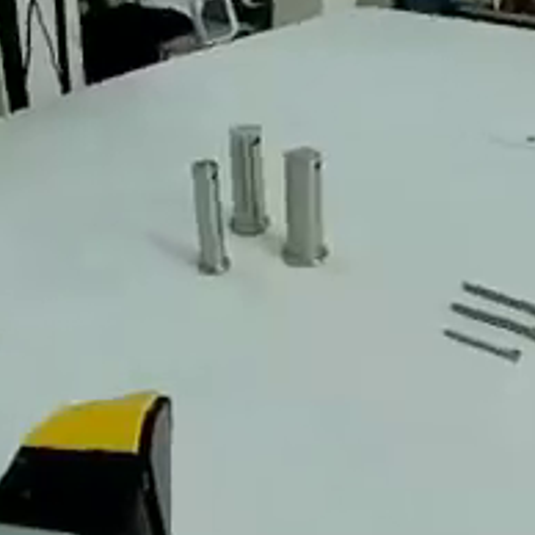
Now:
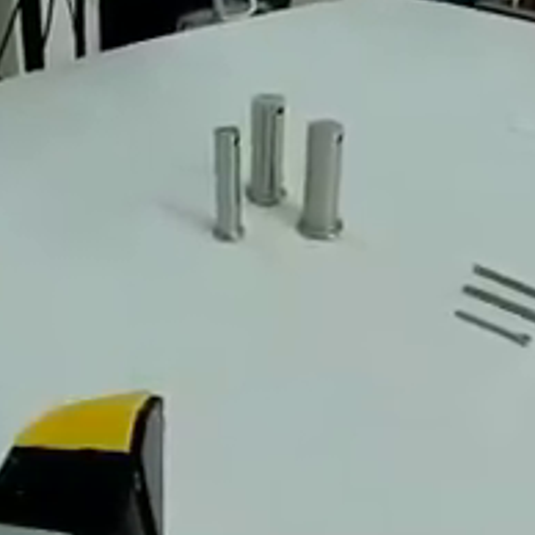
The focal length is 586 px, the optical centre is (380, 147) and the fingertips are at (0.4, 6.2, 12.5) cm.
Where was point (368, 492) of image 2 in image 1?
[361, 513]
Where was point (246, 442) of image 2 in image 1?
[241, 468]
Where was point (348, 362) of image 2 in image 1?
[338, 387]
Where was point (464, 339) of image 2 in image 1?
[454, 358]
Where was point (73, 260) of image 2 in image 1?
[63, 299]
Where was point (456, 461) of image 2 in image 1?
[449, 480]
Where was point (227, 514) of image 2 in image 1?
out of view
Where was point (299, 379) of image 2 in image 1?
[289, 405]
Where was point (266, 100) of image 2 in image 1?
[243, 131]
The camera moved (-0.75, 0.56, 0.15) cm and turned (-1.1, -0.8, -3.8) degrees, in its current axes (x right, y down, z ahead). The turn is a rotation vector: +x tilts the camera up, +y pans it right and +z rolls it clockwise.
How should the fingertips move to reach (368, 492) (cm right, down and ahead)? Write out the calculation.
Same point in image 1: (361, 513)
Lens distortion: too large to triangulate
Depth ≈ 17.4 cm
Right of the camera ≈ -0.4 cm
Down from the camera ≈ 11.7 cm
From the fingertips = (right, down, depth) - fingertips = (-0.4, 11.7, 17.4) - (0.4, 6.2, 12.5) = (-0.8, 5.5, 4.9) cm
If I closed now, would that point be between the fingertips? no
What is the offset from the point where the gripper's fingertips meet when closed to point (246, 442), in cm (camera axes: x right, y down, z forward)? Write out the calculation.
Same point in image 1: (241, 468)
Lens distortion: too large to triangulate
Depth ≈ 18.7 cm
Right of the camera ≈ -4.8 cm
Down from the camera ≈ 10.6 cm
From the fingertips = (right, down, depth) - fingertips = (-4.8, 10.6, 18.7) - (0.4, 6.2, 12.5) = (-5.2, 4.4, 6.2) cm
If I closed now, would that point be between the fingertips? no
